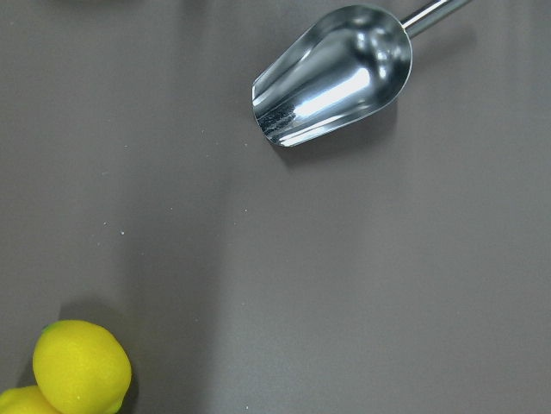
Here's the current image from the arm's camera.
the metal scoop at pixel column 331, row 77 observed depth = 354 millimetres.
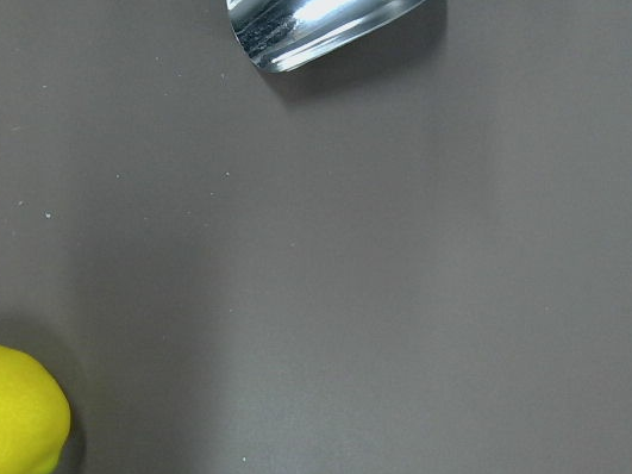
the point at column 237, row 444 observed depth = 347 millimetres.
